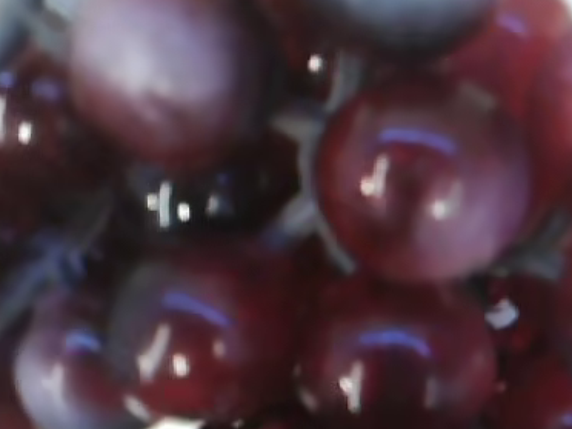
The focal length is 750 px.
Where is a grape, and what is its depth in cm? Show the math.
Pixel: (402, 245)
Edges: (312, 178), (532, 178)
Span in pixels = 532 − 312 = 220 px
True span ≈ 2.6 cm
Distance = focal length × true span / span in pixels = 750 × 2.6 / 220 = 8.9 cm
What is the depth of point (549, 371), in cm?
9.4
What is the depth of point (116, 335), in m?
0.09
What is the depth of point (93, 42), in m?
0.09
